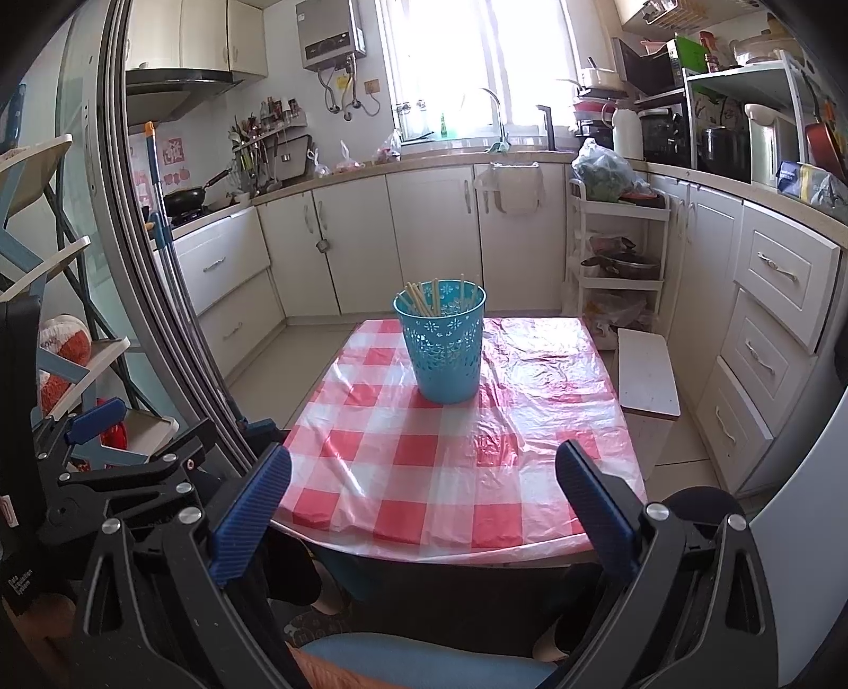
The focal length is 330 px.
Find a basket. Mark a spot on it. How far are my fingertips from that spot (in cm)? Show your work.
Where the fingertips would meet: at (426, 445), depth ~ 12.9 cm
Basket: at (445, 345), depth ~ 43.4 cm
Ahead = object depth - fingertip depth = 43.4 - 12.9 = 30.5 cm
Right of the fingertips ~ 2.8 cm
Down from the fingertips ~ -4.9 cm
Total distance = sqrt(ahead**2 + right**2 + down**2) = sqrt(30.5**2 + 2.8**2 + (-4.9)**2) = 31.0 cm
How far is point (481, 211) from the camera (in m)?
1.230
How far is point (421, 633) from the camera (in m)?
0.514
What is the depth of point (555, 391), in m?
0.485
